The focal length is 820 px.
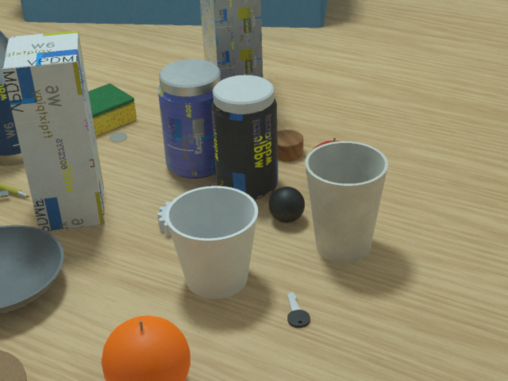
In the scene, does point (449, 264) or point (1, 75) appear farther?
point (1, 75)

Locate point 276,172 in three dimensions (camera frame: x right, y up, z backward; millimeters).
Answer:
(26, 20, -936)

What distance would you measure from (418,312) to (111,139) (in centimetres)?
47.8

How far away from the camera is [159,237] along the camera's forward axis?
0.882 metres

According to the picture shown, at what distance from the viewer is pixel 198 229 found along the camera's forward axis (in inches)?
32.50

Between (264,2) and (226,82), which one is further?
(264,2)

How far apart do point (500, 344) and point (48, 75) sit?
496mm

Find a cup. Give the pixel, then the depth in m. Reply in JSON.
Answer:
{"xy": [213, 256], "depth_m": 0.756}

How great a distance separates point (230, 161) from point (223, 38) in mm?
163

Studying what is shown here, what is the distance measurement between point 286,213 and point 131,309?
196 millimetres

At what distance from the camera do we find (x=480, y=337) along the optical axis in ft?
2.439

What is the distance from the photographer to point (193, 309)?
78.7cm

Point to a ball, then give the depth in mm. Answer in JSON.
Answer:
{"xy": [286, 204], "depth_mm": 871}

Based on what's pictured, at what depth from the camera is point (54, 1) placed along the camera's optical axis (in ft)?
4.479

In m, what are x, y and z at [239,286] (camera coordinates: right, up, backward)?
(-0.014, -0.095, -0.801)

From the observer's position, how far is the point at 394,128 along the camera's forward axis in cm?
105.7

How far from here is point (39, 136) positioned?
2.729 ft

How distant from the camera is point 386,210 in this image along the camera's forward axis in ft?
2.985

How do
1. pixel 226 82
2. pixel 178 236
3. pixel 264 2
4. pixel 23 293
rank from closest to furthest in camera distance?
pixel 178 236 → pixel 23 293 → pixel 226 82 → pixel 264 2
